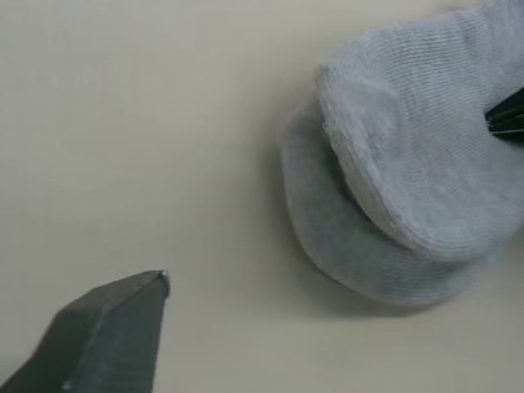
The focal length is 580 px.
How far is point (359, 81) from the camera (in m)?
0.15
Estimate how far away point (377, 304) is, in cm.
14.9
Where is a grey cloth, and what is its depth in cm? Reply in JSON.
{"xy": [407, 199], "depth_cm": 15.3}
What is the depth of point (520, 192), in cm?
18.3
